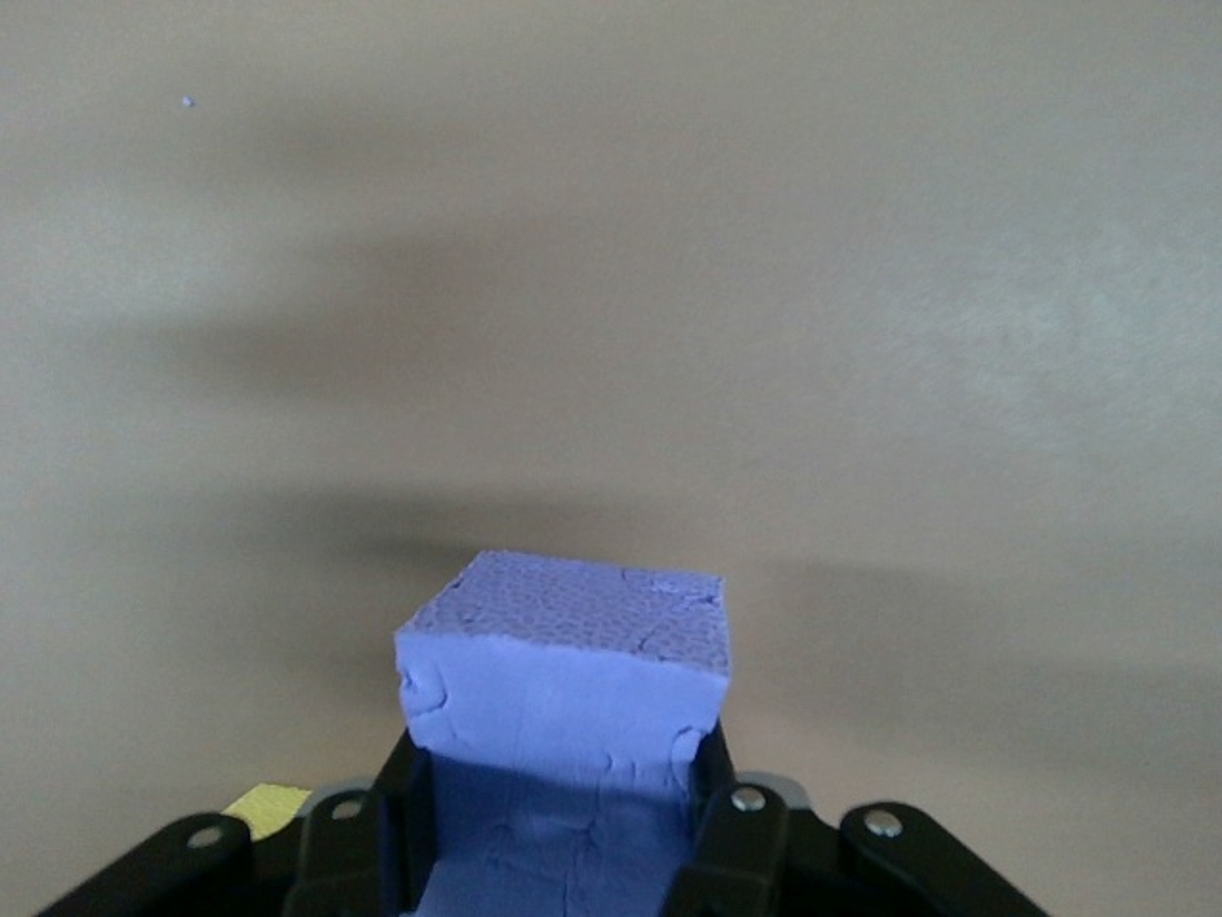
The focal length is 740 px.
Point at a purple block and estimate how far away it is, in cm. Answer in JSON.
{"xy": [566, 682], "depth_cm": 12.8}
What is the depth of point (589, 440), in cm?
32.7
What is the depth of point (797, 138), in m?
0.306
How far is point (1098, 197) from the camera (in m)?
0.287
